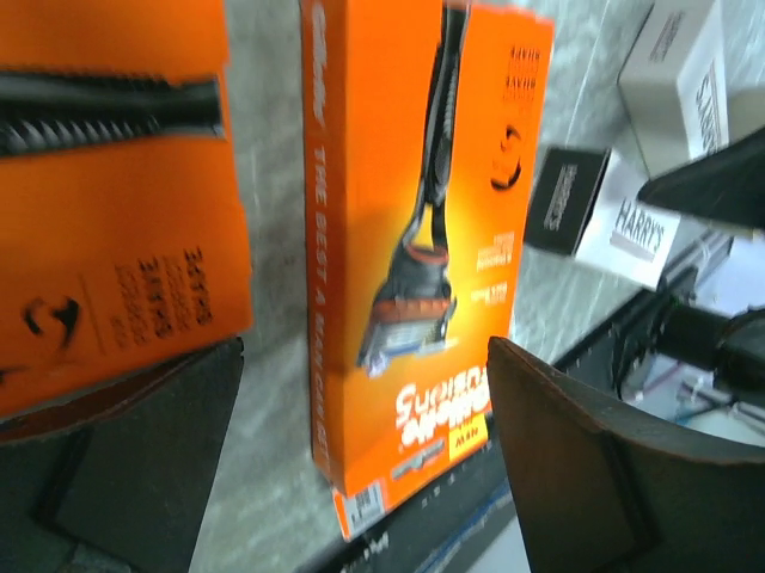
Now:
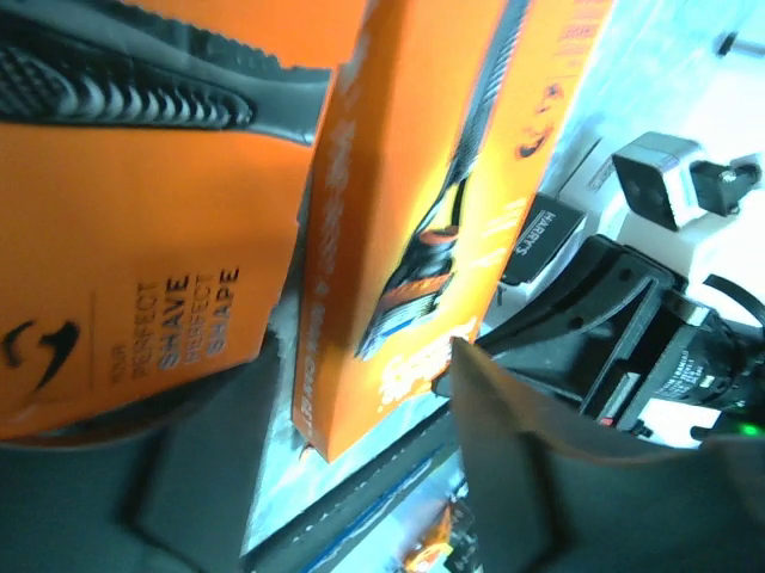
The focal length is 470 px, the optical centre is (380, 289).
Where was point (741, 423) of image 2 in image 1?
out of view
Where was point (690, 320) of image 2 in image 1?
out of view
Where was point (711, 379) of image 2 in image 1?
out of view
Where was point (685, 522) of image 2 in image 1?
on the gripper
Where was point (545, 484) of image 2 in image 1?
on the gripper
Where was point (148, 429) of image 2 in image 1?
on the gripper
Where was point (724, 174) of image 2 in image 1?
out of view
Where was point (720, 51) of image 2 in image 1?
out of view
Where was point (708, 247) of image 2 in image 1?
out of view
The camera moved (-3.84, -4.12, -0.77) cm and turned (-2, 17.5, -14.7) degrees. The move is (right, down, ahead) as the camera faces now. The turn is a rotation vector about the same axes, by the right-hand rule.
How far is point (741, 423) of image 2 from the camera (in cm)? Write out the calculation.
In image 1: out of view, so can't triangulate
Depth by eye ≈ 28.0 cm
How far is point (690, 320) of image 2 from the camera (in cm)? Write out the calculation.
In image 1: out of view, so can't triangulate
Depth by eye ≈ 21.4 cm
